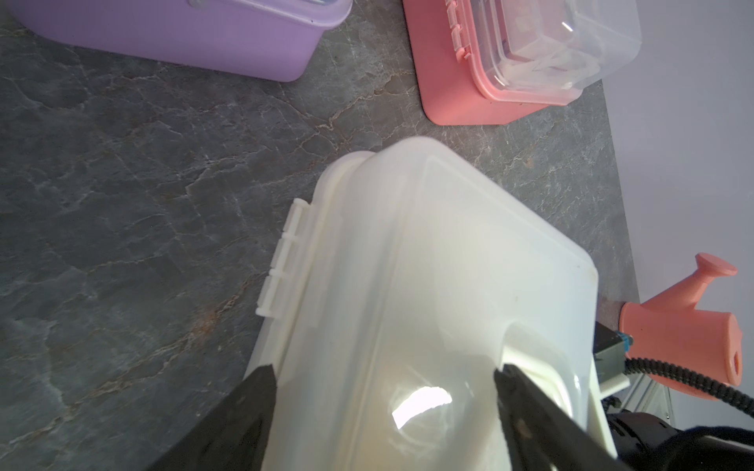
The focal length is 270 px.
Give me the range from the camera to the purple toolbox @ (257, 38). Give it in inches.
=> Roughly 5.6 in from the viewpoint.
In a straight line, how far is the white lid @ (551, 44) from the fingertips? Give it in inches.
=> 8.7 in from the fingertips.
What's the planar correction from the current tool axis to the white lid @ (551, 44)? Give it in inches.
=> The sideways and vertical offset from the gripper's axis to the white lid @ (551, 44) is 4.6 in to the right and 4.5 in up.
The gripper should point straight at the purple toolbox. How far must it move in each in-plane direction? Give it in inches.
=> About 2.6 in to the left and 4.4 in up.
